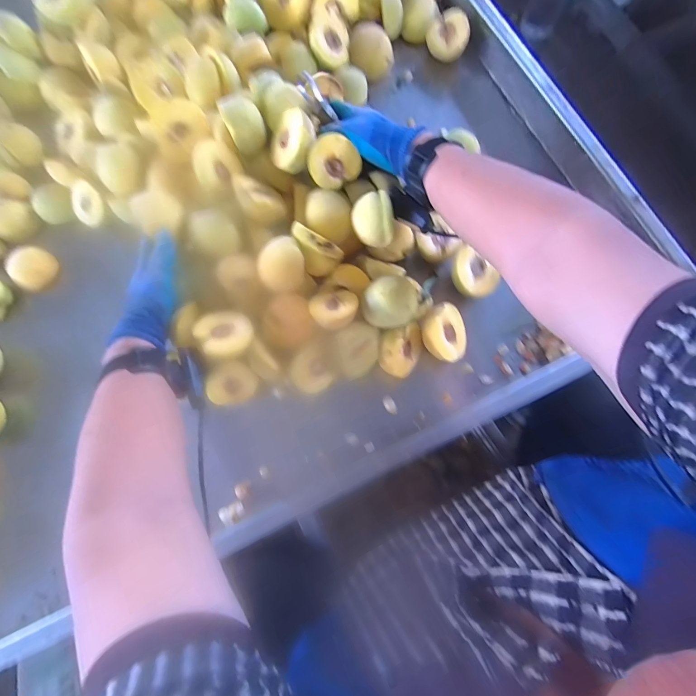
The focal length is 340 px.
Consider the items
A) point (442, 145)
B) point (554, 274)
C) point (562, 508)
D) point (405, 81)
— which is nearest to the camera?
point (562, 508)

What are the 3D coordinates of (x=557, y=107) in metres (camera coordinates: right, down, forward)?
(0.309, -0.356, 0.508)

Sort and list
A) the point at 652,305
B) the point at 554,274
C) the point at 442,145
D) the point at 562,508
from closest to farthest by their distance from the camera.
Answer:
the point at 652,305 → the point at 562,508 → the point at 554,274 → the point at 442,145

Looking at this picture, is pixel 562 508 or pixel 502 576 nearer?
pixel 502 576

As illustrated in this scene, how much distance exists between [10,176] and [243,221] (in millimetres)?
400

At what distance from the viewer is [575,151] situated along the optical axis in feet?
1.67

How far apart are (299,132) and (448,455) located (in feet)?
1.85

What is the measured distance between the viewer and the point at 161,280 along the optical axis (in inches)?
16.29

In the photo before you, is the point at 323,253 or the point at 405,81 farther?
the point at 405,81

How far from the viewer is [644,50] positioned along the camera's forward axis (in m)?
1.06

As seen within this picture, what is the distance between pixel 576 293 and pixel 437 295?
23.4 cm

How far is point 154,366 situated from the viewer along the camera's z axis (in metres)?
0.38

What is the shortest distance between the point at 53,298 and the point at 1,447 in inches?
8.68

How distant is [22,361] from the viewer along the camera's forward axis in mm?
513

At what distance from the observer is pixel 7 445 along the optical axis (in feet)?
1.56

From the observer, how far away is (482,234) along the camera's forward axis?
33.9cm

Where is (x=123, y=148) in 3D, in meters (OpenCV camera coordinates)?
(-0.314, -0.279, 0.481)

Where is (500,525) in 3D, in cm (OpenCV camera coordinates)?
(12.1, 14.1, 27.3)

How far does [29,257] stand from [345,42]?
1.900 ft

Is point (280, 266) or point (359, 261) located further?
point (359, 261)

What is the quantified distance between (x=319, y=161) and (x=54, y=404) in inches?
19.81

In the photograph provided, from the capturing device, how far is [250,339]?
425mm

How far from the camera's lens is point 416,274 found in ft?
1.59
